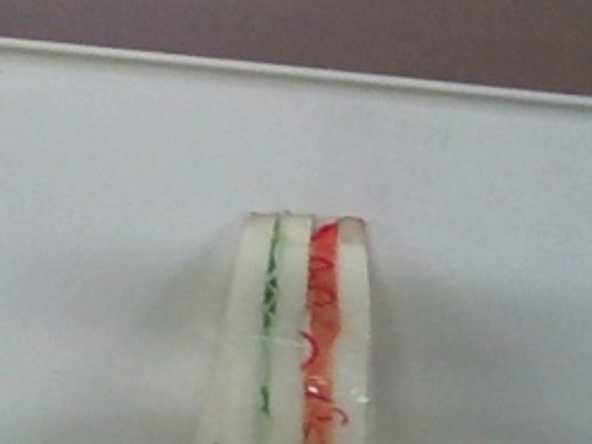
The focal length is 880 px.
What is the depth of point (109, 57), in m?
0.338
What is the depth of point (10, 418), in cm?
37.1
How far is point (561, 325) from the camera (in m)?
0.353
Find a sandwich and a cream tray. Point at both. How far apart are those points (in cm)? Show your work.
Sandwich: pixel (293, 411), depth ≈ 33.3 cm
Cream tray: pixel (37, 264), depth ≈ 35.8 cm
Difference across the image ≈ 11.6 cm
Depth difference = 35.8 - 33.3 = 2.5 cm
Distance = sqrt(difference across the image^2 + depth difference^2) = sqrt(11.6^2 + 2.5^2) = 11.9 cm
